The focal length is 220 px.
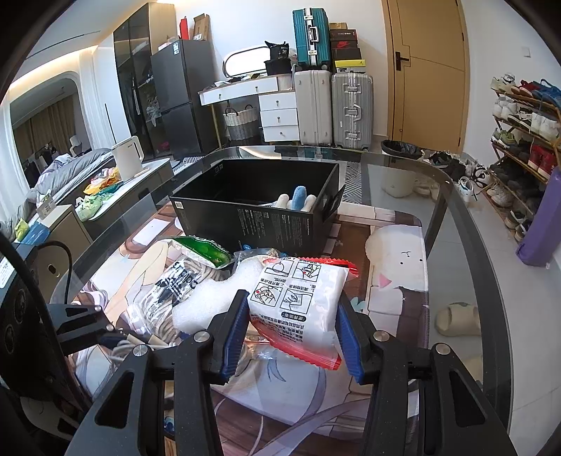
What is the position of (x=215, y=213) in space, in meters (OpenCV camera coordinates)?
(-0.078, -0.031, 0.211)

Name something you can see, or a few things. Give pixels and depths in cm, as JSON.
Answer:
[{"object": "red-edged white pouch", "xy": [298, 301], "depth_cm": 10.5}]

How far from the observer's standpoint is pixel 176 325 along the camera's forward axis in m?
0.157

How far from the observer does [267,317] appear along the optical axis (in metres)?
0.104

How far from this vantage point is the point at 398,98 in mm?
1615

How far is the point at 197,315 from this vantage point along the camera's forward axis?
154 millimetres

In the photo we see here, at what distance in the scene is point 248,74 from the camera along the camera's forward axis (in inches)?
66.99

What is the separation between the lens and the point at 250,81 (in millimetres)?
1492

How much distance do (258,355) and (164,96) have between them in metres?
2.656

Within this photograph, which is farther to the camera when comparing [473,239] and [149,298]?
[473,239]

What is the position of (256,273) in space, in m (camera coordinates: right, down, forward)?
(-0.026, 0.023, 0.161)

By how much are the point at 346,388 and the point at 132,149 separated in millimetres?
1310

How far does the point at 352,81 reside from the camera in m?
1.295

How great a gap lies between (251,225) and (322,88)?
1759 millimetres

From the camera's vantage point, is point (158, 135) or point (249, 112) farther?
point (158, 135)

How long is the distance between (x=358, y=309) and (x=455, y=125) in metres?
2.559

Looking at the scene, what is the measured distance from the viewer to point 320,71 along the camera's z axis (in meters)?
1.322
